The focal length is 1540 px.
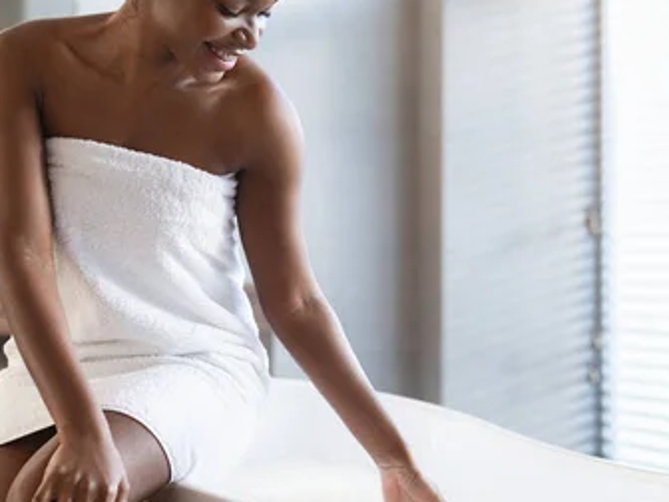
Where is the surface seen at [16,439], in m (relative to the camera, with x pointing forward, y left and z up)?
(1.99, 0.40, -0.24)

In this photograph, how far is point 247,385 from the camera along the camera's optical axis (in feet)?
7.08

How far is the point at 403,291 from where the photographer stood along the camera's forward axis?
396cm

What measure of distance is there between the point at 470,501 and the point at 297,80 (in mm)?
1626

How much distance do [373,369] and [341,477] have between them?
53.8 inches

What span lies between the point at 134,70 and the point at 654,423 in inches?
80.3

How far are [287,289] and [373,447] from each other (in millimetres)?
245

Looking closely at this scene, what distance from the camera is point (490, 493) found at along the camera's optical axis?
95.3 inches

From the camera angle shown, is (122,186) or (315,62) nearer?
(122,186)

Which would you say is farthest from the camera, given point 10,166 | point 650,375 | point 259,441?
point 650,375

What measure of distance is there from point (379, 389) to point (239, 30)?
210 centimetres

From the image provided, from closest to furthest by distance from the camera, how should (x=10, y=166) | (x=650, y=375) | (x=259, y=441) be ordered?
1. (x=10, y=166)
2. (x=259, y=441)
3. (x=650, y=375)

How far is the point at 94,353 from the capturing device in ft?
6.80

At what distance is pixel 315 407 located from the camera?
2588 millimetres

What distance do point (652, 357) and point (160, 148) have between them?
6.37 feet

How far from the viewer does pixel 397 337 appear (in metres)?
3.94

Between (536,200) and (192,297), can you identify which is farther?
(536,200)

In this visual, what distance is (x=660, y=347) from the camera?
3.69 meters

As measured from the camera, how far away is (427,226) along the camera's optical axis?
3916mm

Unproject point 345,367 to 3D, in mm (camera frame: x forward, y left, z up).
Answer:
(2099, -15, -158)

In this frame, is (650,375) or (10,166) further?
(650,375)

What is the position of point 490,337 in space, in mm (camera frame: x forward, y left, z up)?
(3868, -393, -218)

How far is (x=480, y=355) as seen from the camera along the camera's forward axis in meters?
3.86
